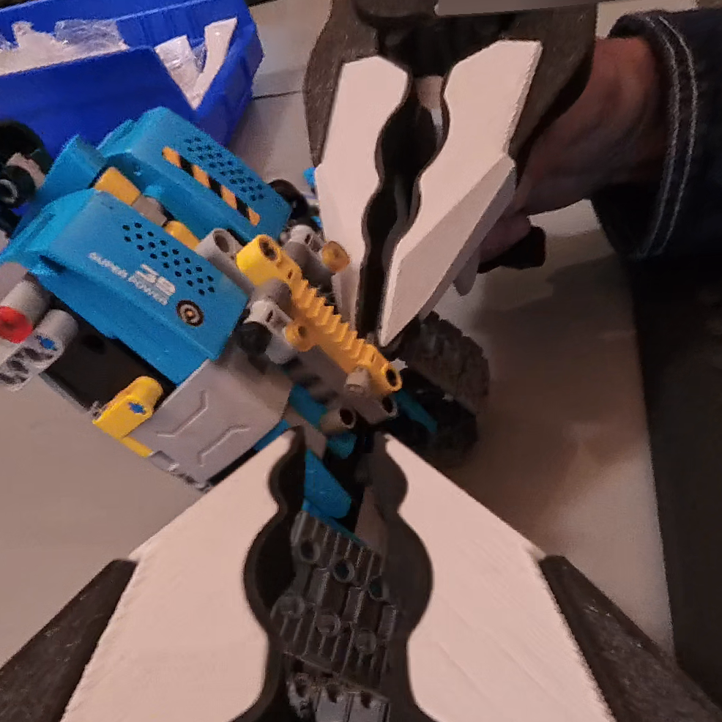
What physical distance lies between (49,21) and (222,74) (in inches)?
8.33

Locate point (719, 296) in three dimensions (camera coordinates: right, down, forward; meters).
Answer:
(0.160, -0.024, 0.281)

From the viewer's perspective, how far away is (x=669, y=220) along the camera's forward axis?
280 mm

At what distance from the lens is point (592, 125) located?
254 millimetres

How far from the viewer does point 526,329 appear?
317 mm

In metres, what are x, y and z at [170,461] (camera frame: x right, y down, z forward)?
(-0.053, 0.030, 0.161)

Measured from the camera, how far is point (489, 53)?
204mm

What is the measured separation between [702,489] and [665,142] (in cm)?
15.0

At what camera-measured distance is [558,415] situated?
0.269m

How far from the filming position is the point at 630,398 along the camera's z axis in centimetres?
27.0

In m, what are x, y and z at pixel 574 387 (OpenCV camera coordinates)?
(0.099, 0.016, 0.280)

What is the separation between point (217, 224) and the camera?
0.528 ft

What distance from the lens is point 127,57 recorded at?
17.43 inches

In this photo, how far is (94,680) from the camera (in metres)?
0.066

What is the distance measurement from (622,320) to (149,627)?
289mm
